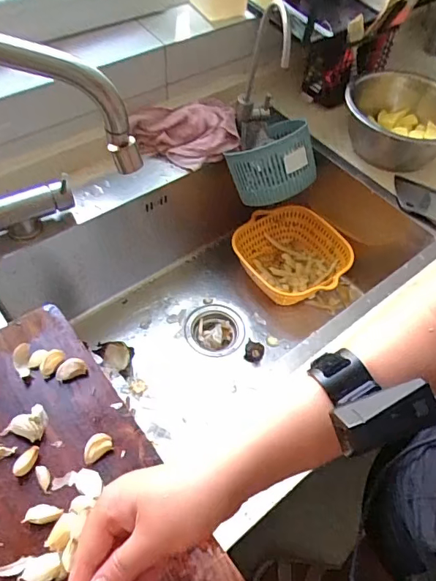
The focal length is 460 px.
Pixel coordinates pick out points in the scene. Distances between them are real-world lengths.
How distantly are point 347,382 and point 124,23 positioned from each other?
624 millimetres

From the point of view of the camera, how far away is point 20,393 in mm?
506

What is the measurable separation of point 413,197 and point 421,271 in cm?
19.3

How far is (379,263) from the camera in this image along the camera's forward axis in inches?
36.31

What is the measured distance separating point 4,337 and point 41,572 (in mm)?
253

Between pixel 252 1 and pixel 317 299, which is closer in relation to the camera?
pixel 252 1

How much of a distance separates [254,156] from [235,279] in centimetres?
26.3

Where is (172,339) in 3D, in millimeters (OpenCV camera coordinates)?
(-83, 89, 840)

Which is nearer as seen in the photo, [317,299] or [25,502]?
[25,502]

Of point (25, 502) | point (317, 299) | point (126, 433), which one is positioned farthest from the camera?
point (317, 299)

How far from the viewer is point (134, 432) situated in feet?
1.621

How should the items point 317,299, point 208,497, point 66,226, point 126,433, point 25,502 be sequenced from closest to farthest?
point 208,497 < point 25,502 < point 126,433 < point 66,226 < point 317,299

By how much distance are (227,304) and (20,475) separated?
1.683ft

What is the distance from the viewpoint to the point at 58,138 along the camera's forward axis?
69.5 centimetres

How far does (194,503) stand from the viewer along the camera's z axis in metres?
0.315

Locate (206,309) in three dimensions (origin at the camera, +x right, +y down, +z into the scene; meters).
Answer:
(-0.021, 0.035, 0.873)

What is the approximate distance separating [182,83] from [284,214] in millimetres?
310

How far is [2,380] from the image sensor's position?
1.682ft

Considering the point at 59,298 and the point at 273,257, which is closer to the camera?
the point at 59,298

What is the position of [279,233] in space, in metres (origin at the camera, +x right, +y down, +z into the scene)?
(0.126, -0.117, 0.941)

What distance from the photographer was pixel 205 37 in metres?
0.733

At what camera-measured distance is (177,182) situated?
76.1 cm

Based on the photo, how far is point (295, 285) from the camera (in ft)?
2.952
